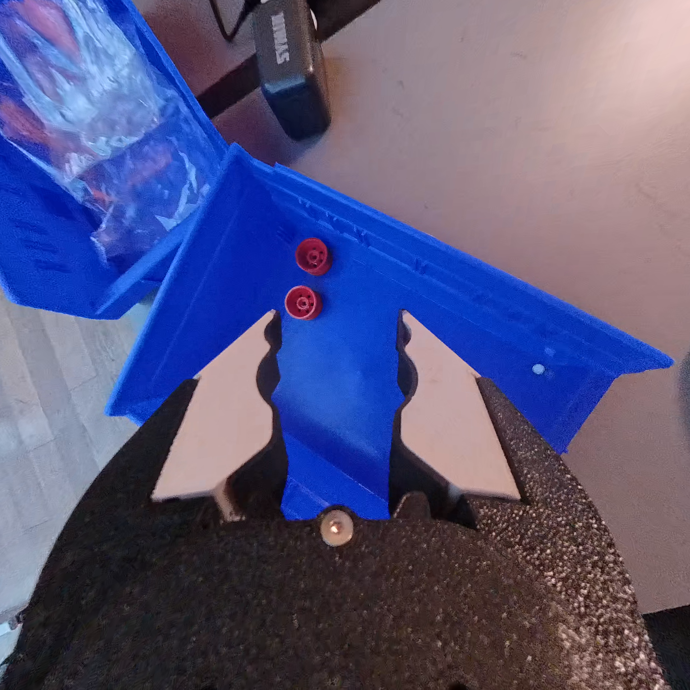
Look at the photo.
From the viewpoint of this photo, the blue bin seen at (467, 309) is 23.5cm away.
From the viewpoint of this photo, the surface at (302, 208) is 22.4cm away.
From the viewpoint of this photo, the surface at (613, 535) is 23.7cm away.
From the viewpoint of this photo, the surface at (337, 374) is 28.3cm away.
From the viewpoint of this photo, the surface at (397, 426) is 7.8cm away.
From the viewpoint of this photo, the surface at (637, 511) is 23.3cm away.
